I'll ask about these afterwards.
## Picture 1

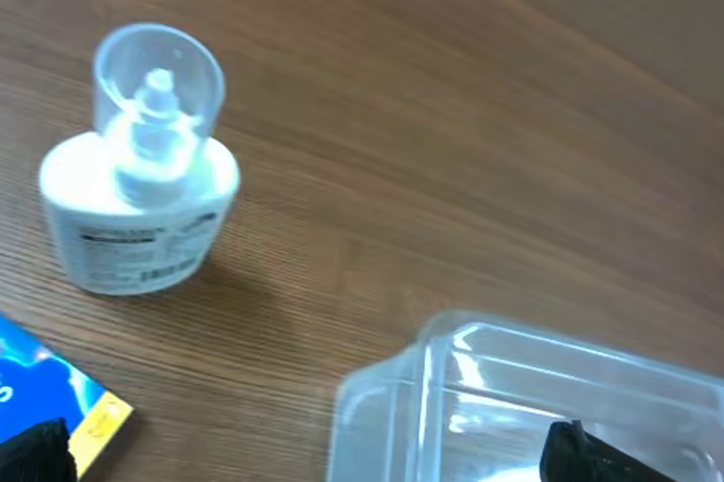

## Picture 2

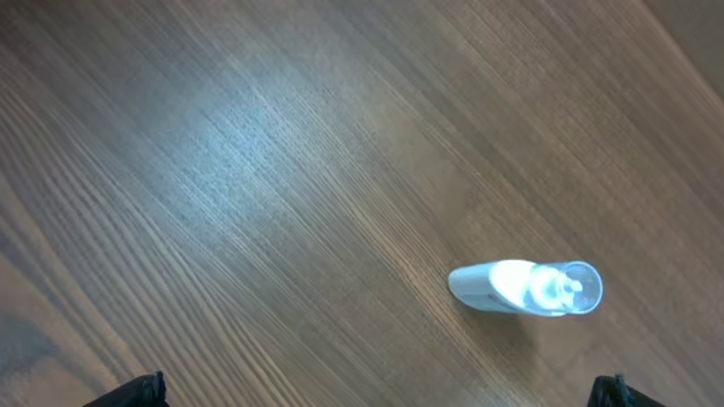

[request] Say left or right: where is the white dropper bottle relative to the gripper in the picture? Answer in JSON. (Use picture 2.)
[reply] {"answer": "right"}
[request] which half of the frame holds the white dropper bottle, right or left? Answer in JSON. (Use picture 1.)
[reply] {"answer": "left"}
